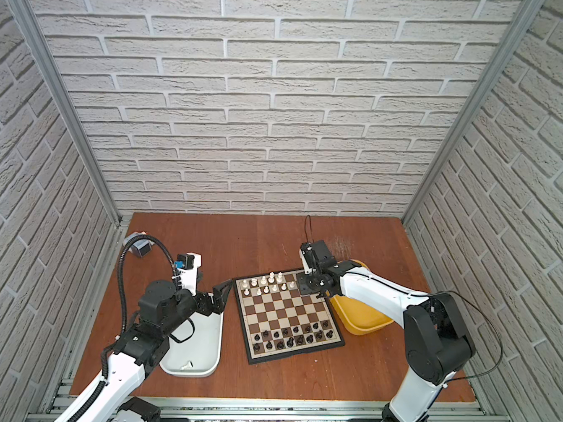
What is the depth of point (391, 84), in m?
0.889
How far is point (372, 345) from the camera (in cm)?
91.9
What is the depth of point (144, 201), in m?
1.220
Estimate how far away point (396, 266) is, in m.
1.130
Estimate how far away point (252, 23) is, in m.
0.763
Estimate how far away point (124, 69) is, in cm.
84.5
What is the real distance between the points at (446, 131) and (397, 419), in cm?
89.1
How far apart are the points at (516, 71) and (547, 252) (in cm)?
47.7
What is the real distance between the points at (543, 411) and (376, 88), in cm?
91.7
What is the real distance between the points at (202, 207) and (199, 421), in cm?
77.2
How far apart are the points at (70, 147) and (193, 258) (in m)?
0.633
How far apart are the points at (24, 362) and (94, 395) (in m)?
0.430
